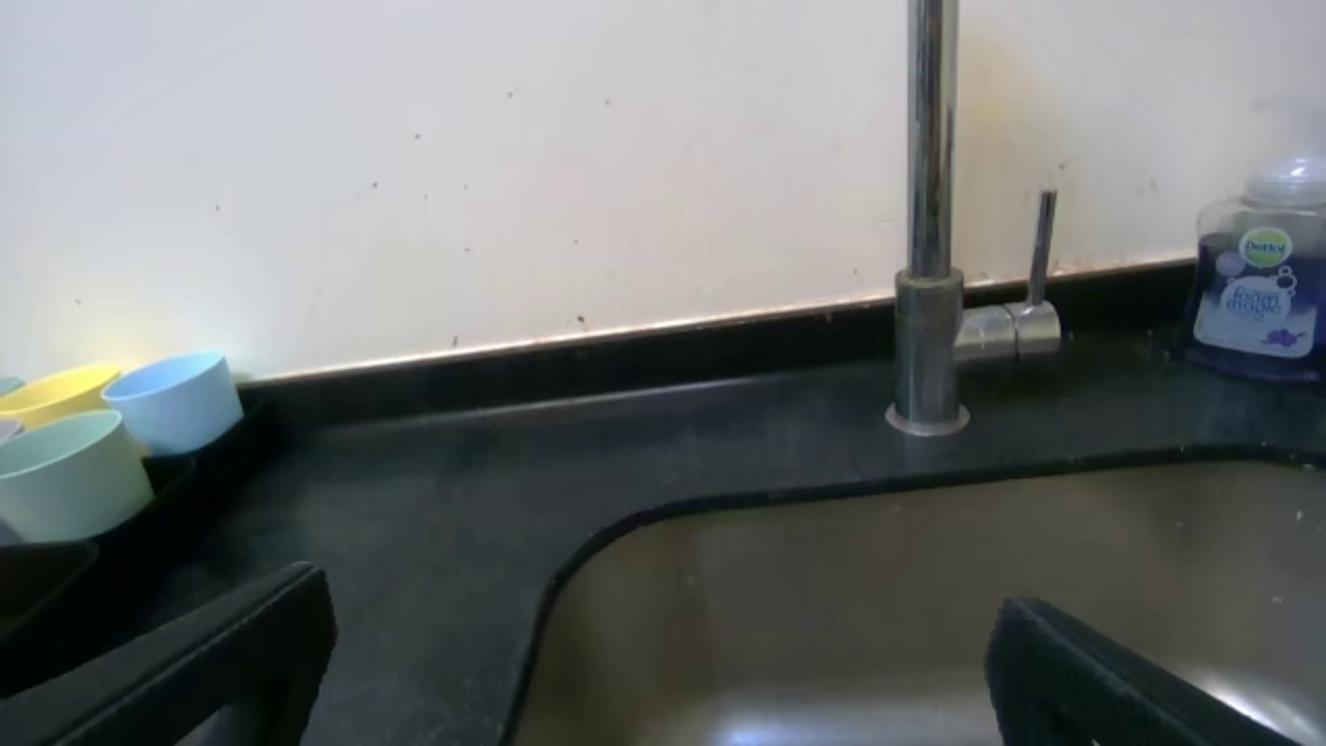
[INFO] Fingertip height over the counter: 6.4 in.
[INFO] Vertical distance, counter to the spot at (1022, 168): 4.7 in.
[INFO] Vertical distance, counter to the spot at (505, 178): 6.4 in.
